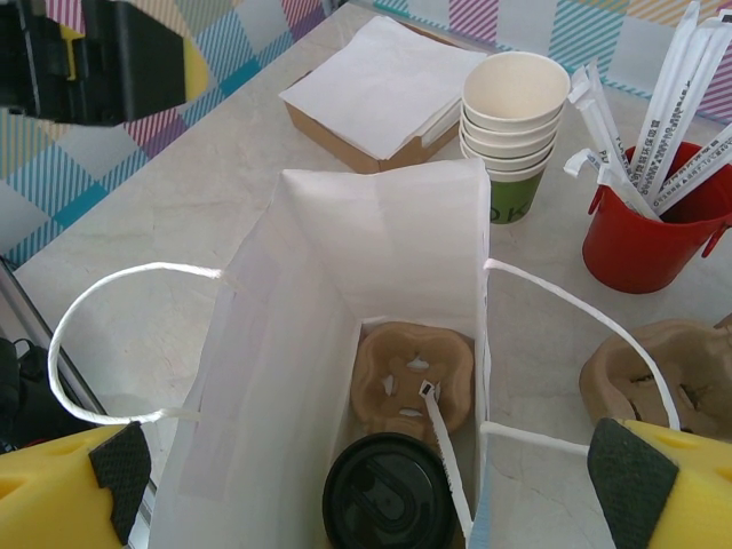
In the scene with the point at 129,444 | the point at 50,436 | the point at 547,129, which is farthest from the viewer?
the point at 50,436

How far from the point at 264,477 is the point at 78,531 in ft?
0.677

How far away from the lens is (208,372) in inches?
8.25

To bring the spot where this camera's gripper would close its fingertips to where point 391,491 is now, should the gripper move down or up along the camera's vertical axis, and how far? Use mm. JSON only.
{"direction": "down", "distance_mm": 104}

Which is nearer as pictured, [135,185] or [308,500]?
[308,500]

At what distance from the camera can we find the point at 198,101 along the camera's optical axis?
0.774 metres

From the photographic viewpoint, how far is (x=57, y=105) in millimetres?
238

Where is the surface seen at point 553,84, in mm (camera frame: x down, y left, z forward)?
(-166, -166, 386)

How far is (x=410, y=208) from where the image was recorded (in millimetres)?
254

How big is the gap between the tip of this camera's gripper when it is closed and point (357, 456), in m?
0.221

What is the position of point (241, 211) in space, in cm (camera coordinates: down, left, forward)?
(-8.8, 16.0, 60.6)

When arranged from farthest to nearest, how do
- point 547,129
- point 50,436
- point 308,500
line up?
1. point 50,436
2. point 547,129
3. point 308,500

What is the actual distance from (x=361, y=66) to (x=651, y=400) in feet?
1.690

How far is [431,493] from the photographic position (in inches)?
11.15

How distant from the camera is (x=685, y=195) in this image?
0.393 metres

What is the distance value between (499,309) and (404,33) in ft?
1.364

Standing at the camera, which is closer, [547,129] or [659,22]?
[547,129]

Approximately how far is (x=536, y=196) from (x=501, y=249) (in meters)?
0.085

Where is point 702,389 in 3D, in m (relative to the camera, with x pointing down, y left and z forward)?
(0.086, -0.261, 0.339)

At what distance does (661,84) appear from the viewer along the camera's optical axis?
36.7 cm

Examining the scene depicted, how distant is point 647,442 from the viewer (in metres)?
0.076

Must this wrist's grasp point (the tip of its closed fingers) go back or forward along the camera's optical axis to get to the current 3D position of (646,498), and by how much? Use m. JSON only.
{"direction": "back", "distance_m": 0.018}

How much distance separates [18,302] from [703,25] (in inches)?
31.75

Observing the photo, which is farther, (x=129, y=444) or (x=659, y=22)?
(x=659, y=22)

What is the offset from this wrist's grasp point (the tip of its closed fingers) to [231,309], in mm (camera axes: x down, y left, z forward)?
(-18, 66, 133)

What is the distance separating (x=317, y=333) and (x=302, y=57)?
23.10 inches

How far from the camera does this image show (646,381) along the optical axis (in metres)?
0.360
